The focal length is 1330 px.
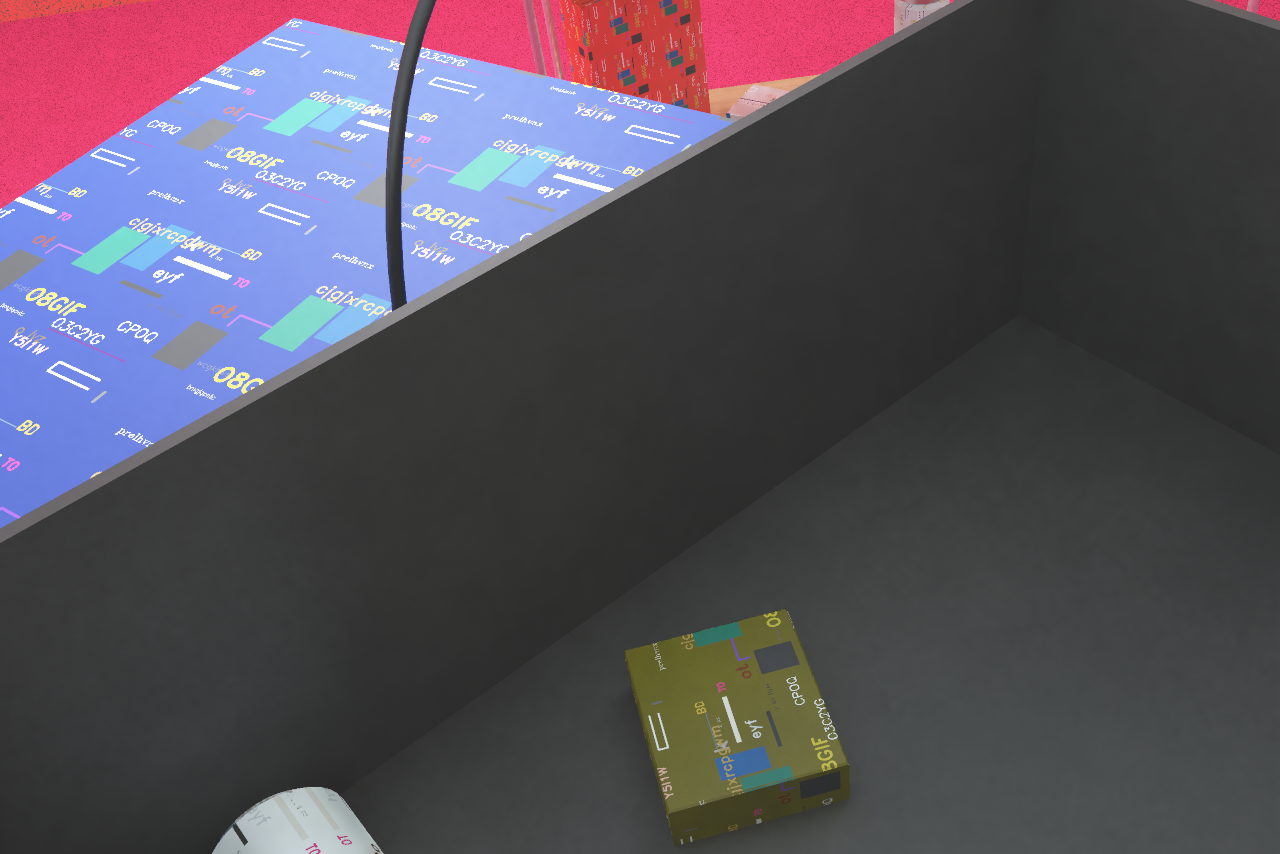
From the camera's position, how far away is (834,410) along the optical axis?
0.701m

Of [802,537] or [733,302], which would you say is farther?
[802,537]

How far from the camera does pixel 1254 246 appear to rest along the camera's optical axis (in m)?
0.621

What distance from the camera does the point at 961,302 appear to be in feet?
2.389

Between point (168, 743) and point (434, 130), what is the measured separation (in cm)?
61.1

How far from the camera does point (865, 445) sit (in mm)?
715

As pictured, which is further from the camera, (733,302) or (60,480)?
(60,480)

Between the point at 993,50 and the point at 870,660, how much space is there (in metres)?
0.294

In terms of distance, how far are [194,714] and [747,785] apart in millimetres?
221

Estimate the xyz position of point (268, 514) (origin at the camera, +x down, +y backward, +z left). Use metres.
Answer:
(0.032, -0.492, 0.137)

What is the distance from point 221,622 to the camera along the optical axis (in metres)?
0.503

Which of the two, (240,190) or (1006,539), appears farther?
(240,190)

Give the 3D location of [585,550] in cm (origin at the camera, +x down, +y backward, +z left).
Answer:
(5.8, -62.4, 2.6)

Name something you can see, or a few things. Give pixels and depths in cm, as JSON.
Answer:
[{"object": "box", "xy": [736, 727], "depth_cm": 56.5}]

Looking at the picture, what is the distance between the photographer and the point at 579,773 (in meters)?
0.590

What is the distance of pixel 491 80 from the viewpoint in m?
1.063

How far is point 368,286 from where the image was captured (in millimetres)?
881

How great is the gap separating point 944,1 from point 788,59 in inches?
29.68
